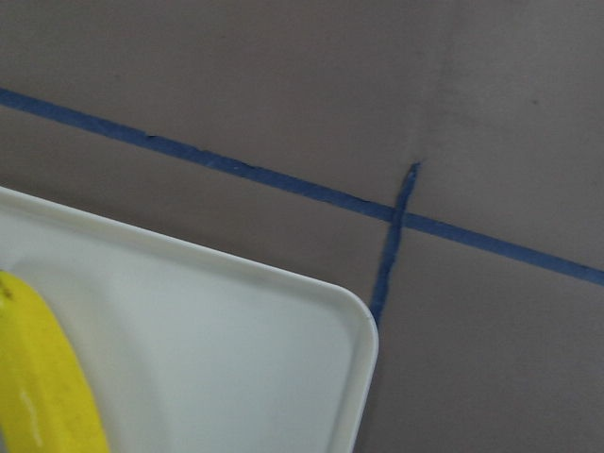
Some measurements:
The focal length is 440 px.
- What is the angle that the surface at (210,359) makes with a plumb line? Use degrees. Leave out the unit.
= 90
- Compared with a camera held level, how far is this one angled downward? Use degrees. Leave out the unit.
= 77
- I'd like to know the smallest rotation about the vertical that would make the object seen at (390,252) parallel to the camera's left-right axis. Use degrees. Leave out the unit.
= 74
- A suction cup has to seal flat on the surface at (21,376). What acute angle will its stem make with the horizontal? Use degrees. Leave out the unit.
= 88
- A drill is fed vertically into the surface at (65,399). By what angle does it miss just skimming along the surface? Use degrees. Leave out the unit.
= 38
